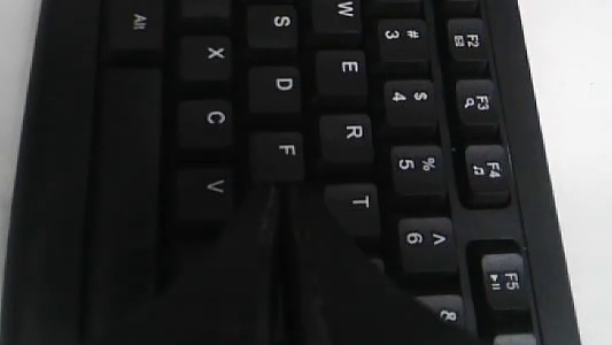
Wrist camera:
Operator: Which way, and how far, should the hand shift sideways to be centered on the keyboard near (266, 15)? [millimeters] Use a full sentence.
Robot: Measured left/right from the fingertips, the keyboard sits 3 millimetres left.
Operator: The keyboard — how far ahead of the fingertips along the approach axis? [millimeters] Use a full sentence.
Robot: The along-axis distance from the fingertips to the keyboard works out to 60 millimetres.
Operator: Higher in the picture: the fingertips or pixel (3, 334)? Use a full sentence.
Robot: The fingertips are higher in the picture.
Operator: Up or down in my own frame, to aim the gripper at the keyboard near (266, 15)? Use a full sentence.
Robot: In gripper coordinates, pointing straight at the keyboard near (266, 15) requires the gripper to move up.
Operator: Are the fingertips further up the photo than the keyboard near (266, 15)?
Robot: No.
